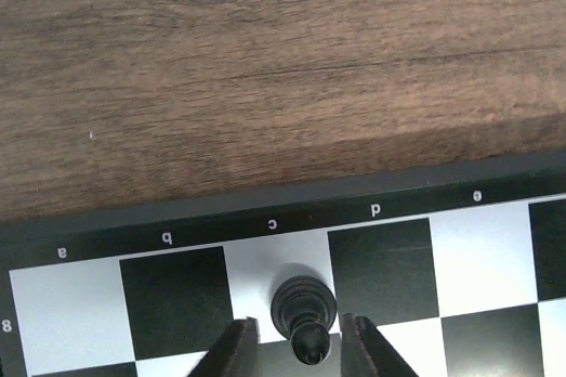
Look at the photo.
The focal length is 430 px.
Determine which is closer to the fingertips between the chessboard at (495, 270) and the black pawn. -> Closer one's the black pawn.
